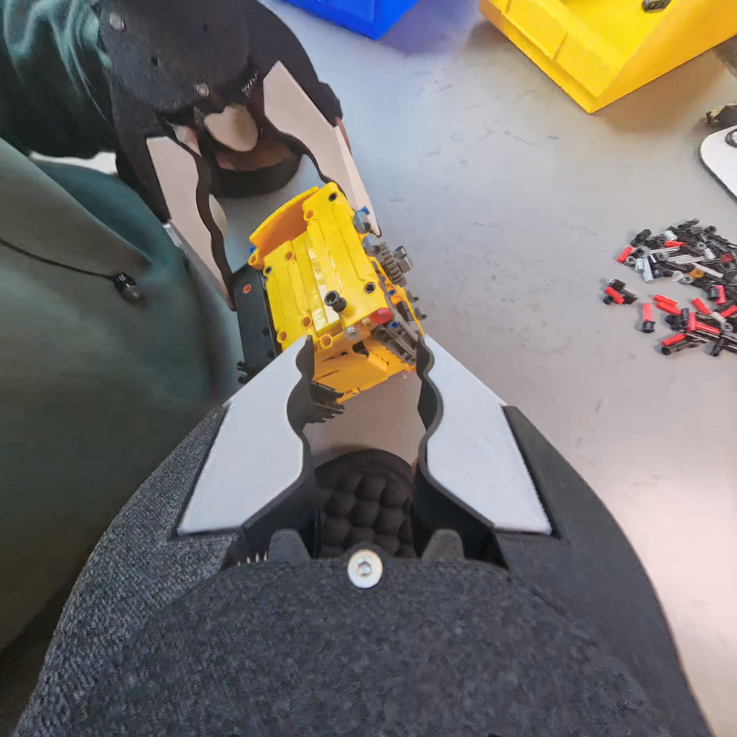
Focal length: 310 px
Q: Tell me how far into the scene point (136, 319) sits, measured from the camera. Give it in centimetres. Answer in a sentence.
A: The range from the camera to point (136, 319) is 19.4 centimetres.
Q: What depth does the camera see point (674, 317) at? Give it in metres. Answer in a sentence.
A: Looking through the camera, point (674, 317) is about 0.245 metres away.
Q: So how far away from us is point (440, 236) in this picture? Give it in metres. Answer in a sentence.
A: The camera sees point (440, 236) at a depth of 0.279 metres.
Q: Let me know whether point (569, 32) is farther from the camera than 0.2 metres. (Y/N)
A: Y
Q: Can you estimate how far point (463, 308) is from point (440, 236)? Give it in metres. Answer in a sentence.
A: Point (463, 308) lies at a distance from point (440, 236) of about 0.073 metres.
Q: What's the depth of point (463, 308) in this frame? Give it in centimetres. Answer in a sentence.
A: In camera coordinates, point (463, 308) has a depth of 25.8 centimetres.
